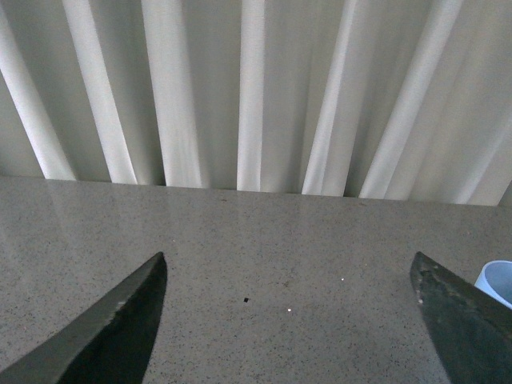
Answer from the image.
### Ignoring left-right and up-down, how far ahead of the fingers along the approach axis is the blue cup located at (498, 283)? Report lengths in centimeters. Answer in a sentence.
The fingertips would draw level with the blue cup located at (498, 283) after a forward move of 19.0 centimeters.

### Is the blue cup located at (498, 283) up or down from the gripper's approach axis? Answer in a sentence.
To aim directly at the blue cup located at (498, 283), the end effector must shift, in its own frame, down.

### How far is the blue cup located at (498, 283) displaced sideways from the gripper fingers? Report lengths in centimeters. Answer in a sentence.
The horizontal offset in the image from the tool tip to the blue cup located at (498, 283) is 27.4 centimeters right.

